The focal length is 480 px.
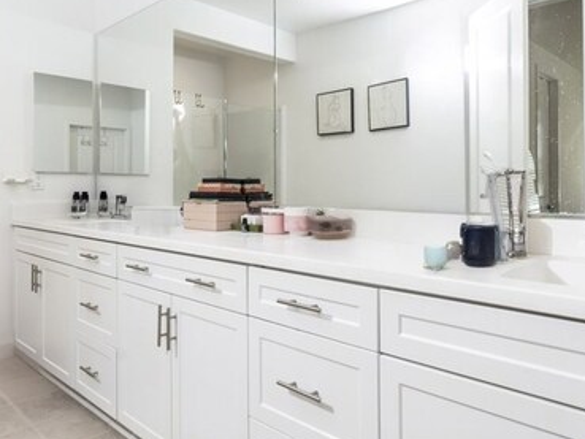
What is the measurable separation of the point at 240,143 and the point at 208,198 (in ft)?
1.29

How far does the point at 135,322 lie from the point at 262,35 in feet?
4.64

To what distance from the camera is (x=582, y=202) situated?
4.71 ft

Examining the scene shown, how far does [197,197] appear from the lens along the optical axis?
7.42 feet

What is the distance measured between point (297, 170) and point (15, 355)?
7.35ft

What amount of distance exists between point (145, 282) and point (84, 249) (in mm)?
554

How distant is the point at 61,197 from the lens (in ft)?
10.4

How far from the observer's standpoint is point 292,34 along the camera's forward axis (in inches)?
84.4

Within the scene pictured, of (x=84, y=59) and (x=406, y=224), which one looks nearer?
(x=406, y=224)

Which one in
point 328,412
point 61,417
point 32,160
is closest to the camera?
point 328,412

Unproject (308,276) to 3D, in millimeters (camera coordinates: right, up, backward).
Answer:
(38, -148, -1257)

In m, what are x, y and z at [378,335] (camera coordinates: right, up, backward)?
(0.19, -0.26, -1.12)

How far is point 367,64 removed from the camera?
189cm

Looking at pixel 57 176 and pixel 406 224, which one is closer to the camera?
pixel 406 224

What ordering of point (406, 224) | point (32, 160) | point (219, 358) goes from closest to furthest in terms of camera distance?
point (219, 358)
point (406, 224)
point (32, 160)

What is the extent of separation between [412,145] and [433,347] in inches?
37.0

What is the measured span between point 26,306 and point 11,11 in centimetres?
184

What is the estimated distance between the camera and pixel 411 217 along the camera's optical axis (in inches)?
70.0

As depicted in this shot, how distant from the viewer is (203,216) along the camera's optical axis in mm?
2154

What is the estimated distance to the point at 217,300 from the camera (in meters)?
1.49

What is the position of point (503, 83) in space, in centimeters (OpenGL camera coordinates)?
(67, 44, -158)

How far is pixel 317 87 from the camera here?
81.7 inches

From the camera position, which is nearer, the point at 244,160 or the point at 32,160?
the point at 244,160
